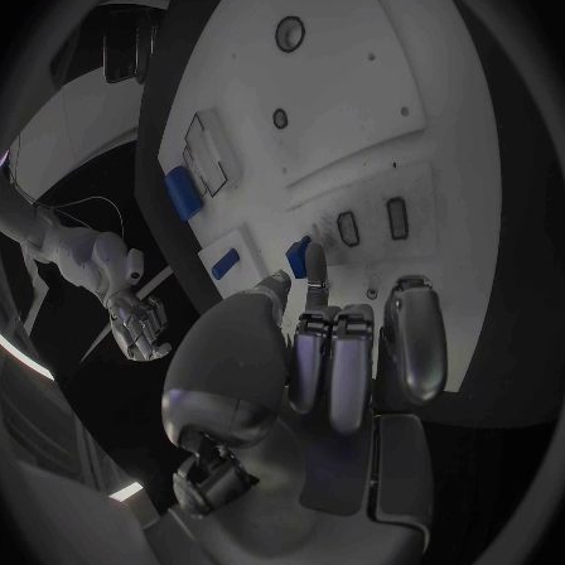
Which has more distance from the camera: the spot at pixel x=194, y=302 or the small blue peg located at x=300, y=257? the spot at pixel x=194, y=302
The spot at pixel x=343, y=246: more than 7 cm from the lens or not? yes
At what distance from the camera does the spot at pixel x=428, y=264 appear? 10.0 cm
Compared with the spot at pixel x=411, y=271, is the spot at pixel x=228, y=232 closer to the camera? no
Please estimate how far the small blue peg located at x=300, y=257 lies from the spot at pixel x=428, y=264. 10.0 cm
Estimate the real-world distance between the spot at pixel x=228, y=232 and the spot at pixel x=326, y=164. 13.9 cm
